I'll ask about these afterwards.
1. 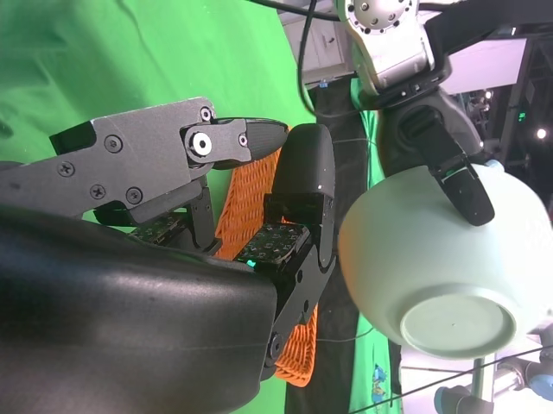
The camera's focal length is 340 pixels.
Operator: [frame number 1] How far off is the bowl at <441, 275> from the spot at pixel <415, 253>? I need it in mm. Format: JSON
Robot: {"estimate_mm": 25}
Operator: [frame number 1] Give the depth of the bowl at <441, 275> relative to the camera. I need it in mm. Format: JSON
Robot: {"estimate_mm": 256}
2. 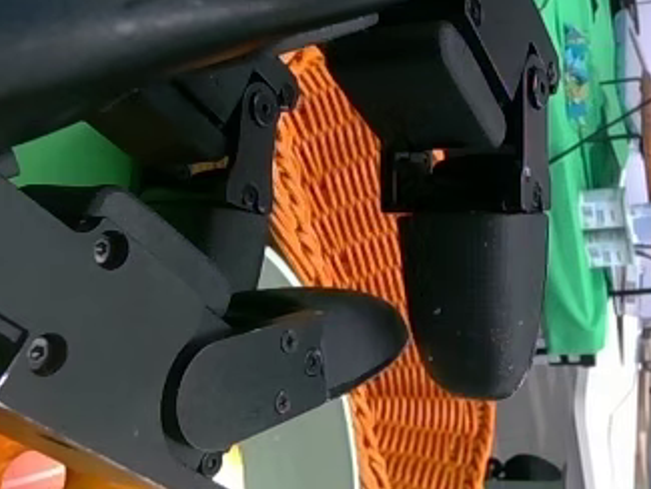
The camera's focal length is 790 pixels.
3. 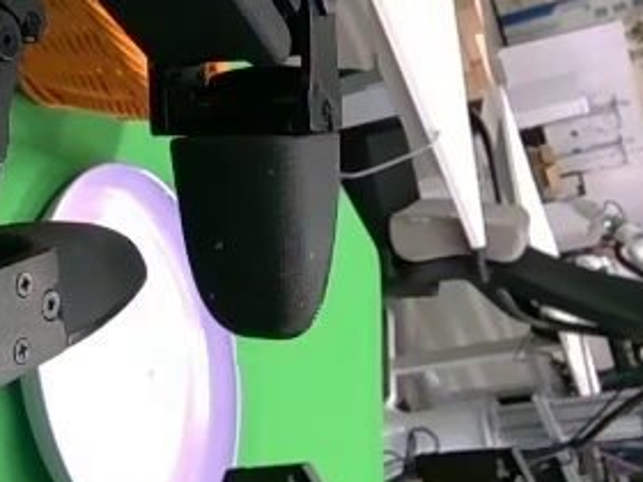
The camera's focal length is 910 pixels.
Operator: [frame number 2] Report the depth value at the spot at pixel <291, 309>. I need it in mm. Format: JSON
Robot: {"estimate_mm": 119}
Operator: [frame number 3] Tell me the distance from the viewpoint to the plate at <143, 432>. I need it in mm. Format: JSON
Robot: {"estimate_mm": 467}
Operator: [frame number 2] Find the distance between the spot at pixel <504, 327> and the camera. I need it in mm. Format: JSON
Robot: {"estimate_mm": 140}
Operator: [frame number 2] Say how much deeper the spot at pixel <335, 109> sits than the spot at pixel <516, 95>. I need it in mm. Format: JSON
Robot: {"estimate_mm": 301}
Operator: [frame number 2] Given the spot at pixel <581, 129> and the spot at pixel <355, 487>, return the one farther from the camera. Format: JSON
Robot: {"estimate": "spot at pixel <581, 129>"}
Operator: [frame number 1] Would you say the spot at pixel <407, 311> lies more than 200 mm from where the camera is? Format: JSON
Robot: {"estimate": true}
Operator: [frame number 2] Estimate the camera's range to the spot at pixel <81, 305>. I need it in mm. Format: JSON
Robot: {"estimate_mm": 90}
